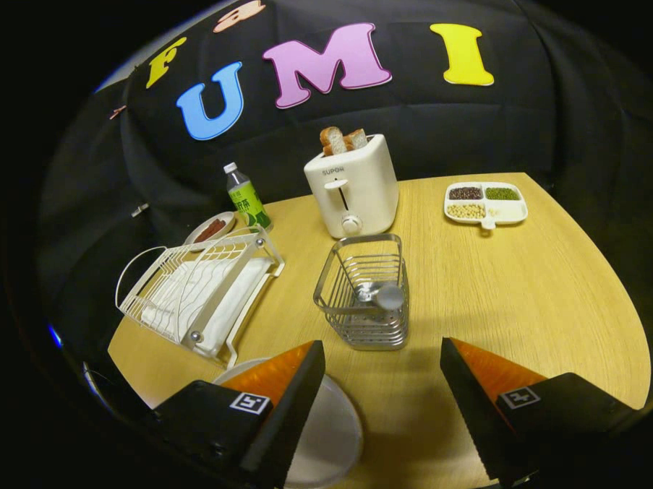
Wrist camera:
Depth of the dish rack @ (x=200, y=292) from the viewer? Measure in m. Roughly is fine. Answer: About 0.46 m.
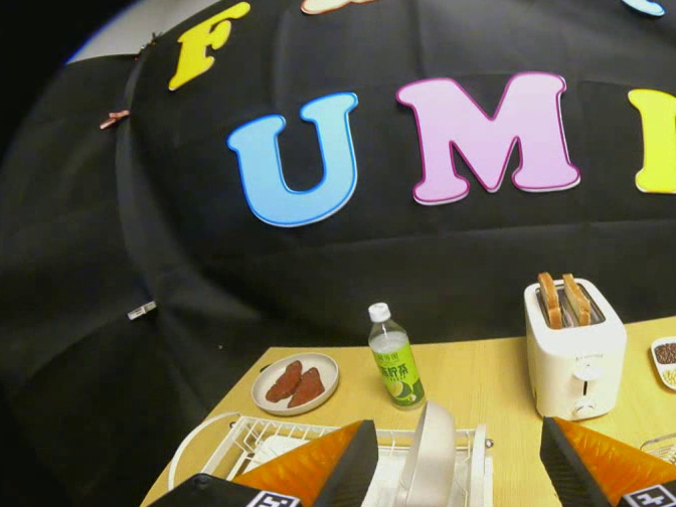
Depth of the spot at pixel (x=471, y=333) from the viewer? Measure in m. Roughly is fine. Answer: About 0.70 m.
